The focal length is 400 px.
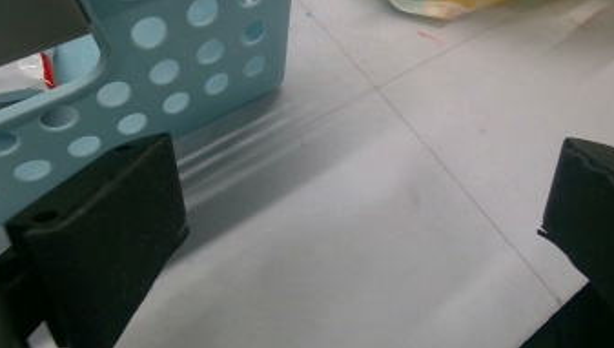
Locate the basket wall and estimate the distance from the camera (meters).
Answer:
(177, 51), 0.115 meters

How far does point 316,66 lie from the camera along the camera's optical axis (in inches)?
6.82

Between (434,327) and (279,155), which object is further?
(279,155)

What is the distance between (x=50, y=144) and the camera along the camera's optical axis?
0.377 ft

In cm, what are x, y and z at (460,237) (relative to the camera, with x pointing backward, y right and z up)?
(-14.0, 5.6, -2.3)

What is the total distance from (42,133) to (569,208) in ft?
0.42

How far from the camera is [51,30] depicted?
0.08 m

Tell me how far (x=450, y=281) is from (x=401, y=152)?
0.05 m

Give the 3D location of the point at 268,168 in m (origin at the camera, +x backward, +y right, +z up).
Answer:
(-0.150, -0.014, 0.002)

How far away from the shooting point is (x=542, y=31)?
0.627 ft

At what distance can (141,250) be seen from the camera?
7.6 centimetres

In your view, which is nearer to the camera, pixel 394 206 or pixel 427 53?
pixel 394 206

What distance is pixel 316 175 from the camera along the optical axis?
149 mm

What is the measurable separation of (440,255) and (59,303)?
0.11 meters

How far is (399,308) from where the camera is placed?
0.13m

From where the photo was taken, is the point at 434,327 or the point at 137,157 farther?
the point at 434,327

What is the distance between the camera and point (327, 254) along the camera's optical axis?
0.14 meters

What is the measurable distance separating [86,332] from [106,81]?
6.8 centimetres
